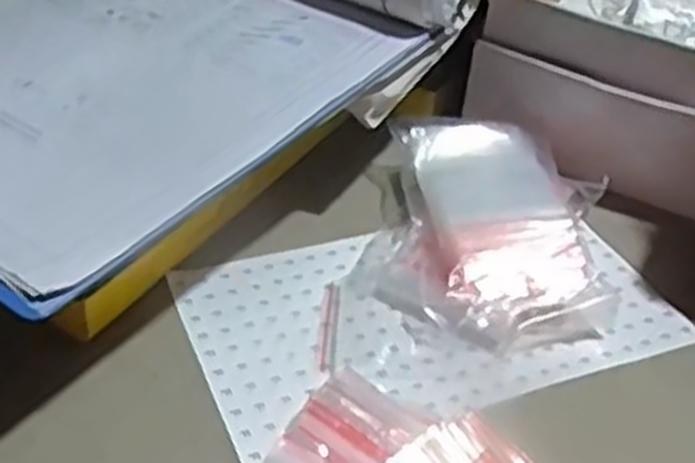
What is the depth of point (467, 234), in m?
0.476
